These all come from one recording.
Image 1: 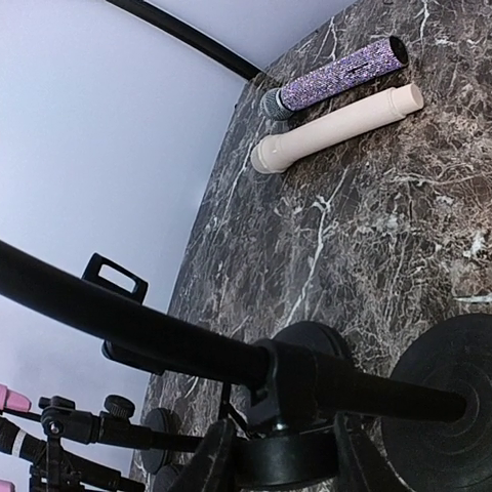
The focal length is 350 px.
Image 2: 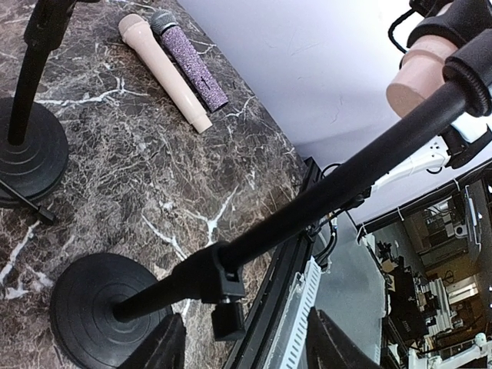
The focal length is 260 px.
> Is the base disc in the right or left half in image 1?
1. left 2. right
2. right
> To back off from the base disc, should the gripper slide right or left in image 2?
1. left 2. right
2. right
